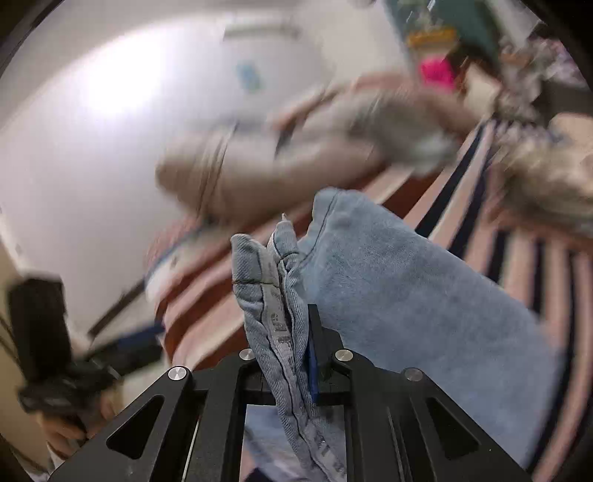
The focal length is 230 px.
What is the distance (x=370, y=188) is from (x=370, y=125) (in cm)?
18.7

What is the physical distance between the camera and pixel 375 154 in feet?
1.808

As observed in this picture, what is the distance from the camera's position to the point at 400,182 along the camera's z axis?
1.558 feet

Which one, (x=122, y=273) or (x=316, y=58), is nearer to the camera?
(x=122, y=273)

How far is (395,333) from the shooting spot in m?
0.137

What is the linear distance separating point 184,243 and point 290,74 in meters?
2.875

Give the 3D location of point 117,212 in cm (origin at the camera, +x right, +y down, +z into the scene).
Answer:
(-156.2, -36.0, 160.9)

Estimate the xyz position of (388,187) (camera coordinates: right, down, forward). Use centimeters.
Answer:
(22.6, -14.9, 47.6)

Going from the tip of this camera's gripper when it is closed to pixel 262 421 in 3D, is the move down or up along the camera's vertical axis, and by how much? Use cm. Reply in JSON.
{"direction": "down", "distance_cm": 10.6}

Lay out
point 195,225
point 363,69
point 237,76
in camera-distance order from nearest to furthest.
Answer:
point 195,225 < point 237,76 < point 363,69

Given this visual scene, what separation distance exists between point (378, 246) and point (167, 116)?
7.735 ft

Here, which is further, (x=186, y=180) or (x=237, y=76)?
(x=237, y=76)

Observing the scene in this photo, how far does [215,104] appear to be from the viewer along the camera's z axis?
1.935 metres

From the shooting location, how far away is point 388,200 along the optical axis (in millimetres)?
431

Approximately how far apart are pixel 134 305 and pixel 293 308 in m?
2.291

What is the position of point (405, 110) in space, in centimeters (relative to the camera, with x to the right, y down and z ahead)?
(29.7, -36.5, 45.1)

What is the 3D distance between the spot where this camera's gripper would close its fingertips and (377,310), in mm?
61

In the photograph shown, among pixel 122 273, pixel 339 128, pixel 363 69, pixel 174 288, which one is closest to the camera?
pixel 174 288

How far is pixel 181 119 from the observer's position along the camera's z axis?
5.838 feet

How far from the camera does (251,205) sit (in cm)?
53.4

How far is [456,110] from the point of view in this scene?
0.555 meters

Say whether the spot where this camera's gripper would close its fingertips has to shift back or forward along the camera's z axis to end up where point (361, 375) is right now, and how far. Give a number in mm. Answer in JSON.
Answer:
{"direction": "back", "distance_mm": 60}

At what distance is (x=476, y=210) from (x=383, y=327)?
328 millimetres

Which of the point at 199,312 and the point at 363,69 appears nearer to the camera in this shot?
the point at 199,312

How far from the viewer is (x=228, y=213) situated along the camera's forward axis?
1.887ft

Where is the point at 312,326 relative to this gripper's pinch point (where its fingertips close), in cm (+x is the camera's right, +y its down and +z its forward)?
(0.9, -0.2, -2.8)

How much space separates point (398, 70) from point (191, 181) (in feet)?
2.716
